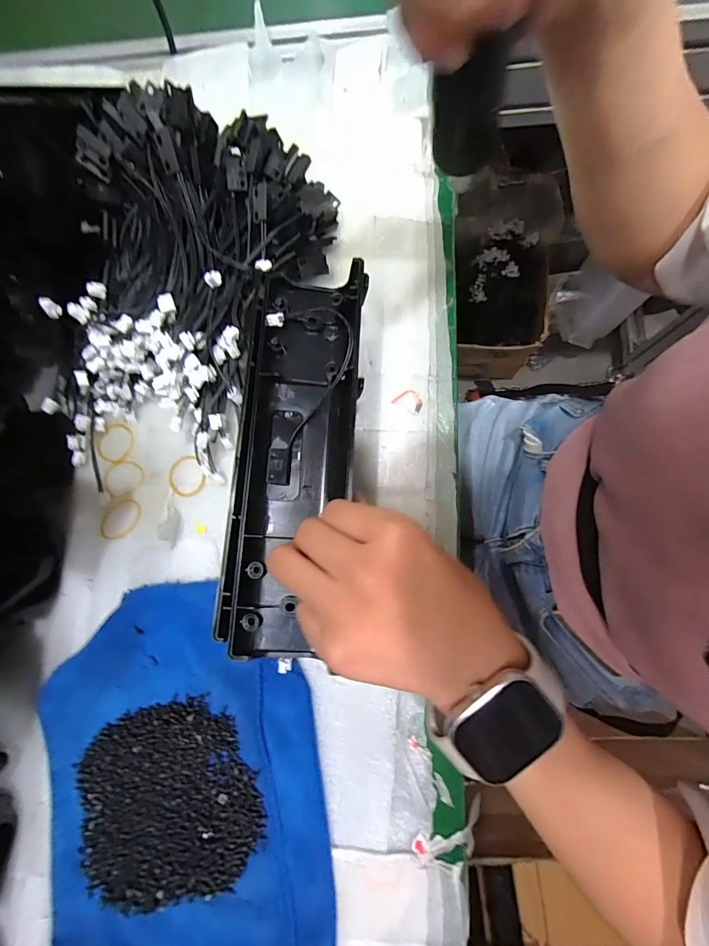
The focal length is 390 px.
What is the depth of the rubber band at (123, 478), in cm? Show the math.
Endpoints: (103, 478), (144, 478)
True span ≈ 3.2 cm
Apparent span = 144 - 103 = 41 px
Distance = focal length · true span / apparent span = 390 · 3.2 / 41 = 30.4 cm
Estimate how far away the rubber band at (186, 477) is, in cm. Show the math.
Endpoints: (187, 454), (187, 498)
True span ≈ 3.3 cm
Apparent span = 498 - 454 = 44 px
Distance = focal length · true span / apparent span = 390 · 3.3 / 44 = 29.2 cm
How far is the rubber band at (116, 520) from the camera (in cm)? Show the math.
Endpoints: (120, 496), (120, 539)
True span ≈ 3.2 cm
Apparent span = 539 - 496 = 43 px
Distance = focal length · true span / apparent span = 390 · 3.2 / 43 = 29.0 cm
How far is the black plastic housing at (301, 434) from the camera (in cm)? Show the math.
Endpoints: (316, 288), (269, 657)
True span ≈ 23.6 cm
Apparent span = √((316 - 269)² + (657 - 288)²) = 372 px
Distance = focal length · true span / apparent span = 390 · 23.6 / 372 = 24.7 cm
